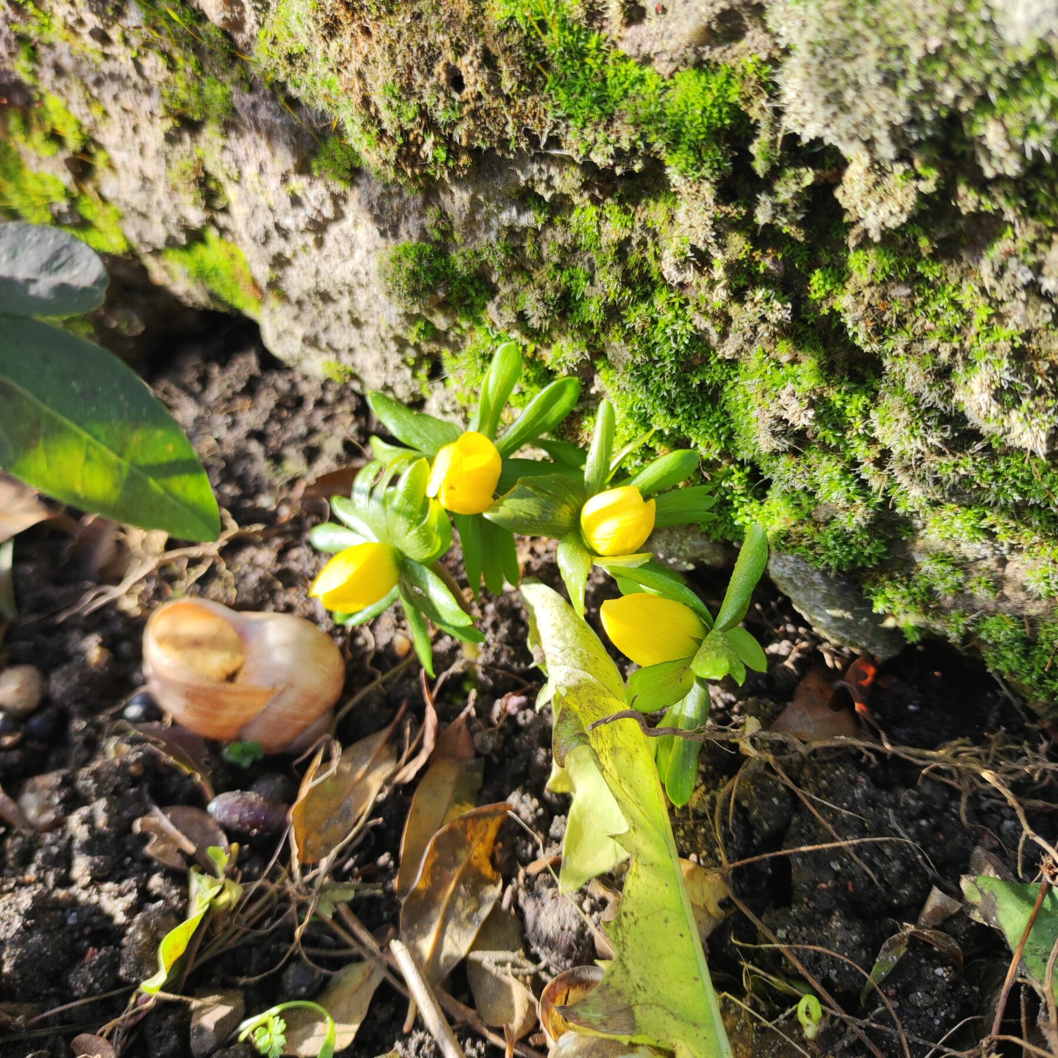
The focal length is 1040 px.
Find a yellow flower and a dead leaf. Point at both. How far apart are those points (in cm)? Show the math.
Yellow flower: at (652, 628), depth ≈ 17.9 cm
Dead leaf: at (439, 797), depth ≈ 20.7 cm
Offset across the image ≈ 5.3 cm
Depth offset = 20.7 - 17.9 = 2.8 cm
Straight-line distance = √(offset across the image² + depth offset²) = √(5.3² + 2.8²) = 6.0 cm
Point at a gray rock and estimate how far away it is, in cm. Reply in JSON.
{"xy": [834, 606], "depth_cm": 20.5}
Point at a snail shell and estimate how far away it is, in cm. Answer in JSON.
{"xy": [243, 673], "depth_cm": 21.4}
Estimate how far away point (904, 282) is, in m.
0.168
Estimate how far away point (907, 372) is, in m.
0.174
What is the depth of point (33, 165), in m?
0.250
